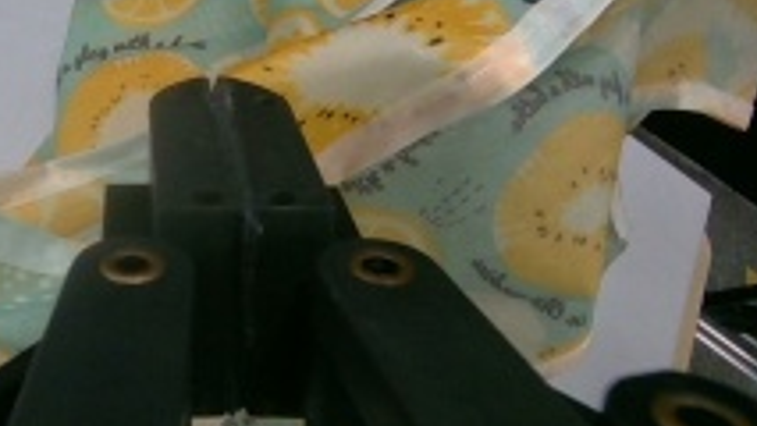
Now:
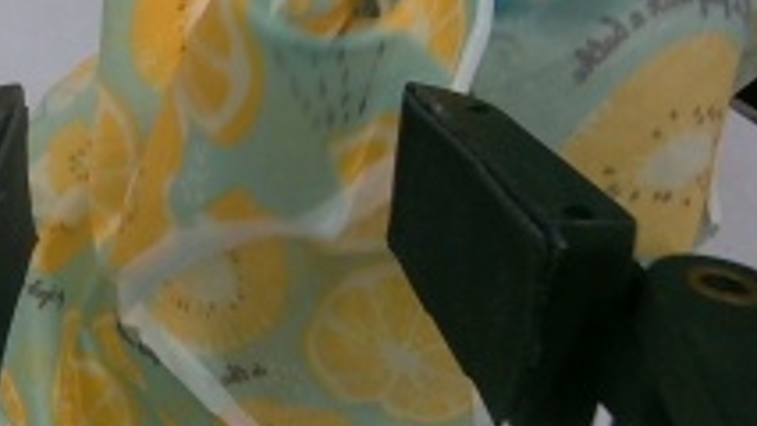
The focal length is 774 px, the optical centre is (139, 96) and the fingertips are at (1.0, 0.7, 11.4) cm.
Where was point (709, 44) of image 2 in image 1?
[607, 120]
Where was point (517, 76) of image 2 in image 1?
[470, 118]
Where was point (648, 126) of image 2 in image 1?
[568, 177]
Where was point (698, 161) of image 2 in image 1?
[604, 212]
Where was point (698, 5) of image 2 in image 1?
[599, 89]
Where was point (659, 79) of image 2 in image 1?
[573, 140]
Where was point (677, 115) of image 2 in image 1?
[587, 171]
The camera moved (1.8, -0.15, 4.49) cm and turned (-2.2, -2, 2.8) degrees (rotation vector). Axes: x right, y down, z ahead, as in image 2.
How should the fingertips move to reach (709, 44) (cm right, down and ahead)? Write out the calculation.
In image 1: (607, 120)
Lens distortion: small
Without the rotation = (607, 120) rotated by (2.2, 2, -2.8) degrees = (645, 66)
Shift in x = 645 - 709 = -64 px
Pixels from centre = 645 - 139 = 506 px
Depth = (focal length * move right - pixels from centre * move ahead) / shift = (774 * 1.8 - 506 * 4.49) / (-64) = (1393.2 - 2271.94) / (-64) = -878.74 / (-64) = 13.7 cm
Right of the camera = (x - centre x) * depth / focal length = (709 - 139) * 13.7 / 774 = 10.1 cm
Down from the camera = (y - centre y) * depth / focal length = (44 - 96) * 13.7 / 774 = -0.9 cm
Offset = (right, down, depth) - fingertips = (10.1, -0.9, 13.7) - (1.0, 0.7, 11.4) = (9.1, -1.6, 2.3) cm
Between the fingers? no
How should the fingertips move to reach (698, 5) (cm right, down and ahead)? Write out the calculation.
In image 1: (599, 89)
Lens distortion: small
Without the rotation = (599, 89) rotated by (2.2, 2, -2.8) degrees = (635, 35)
Shift in x = 635 - 698 = -63 px
Pixels from centre = 635 - 139 = 496 px
Depth = (focal length * move right - pixels from centre * move ahead) / shift = (774 * 1.8 - 496 * 4.49) / (-63) = (1393.2 - 2227.04) / (-63) = -833.84 / (-63) = 13.2 cm
Right of the camera = (x - centre x) * depth / focal length = (698 - 139) * 13.2 / 774 = 9.5 cm
Down from the camera = (y - centre y) * depth / focal length = (5 - 96) * 13.2 / 774 = -1.6 cm
Offset = (right, down, depth) - fingertips = (9.5, -1.6, 13.2) - (1.0, 0.7, 11.4) = (8.5, -2.3, 1.8) cm
Between the fingers? no
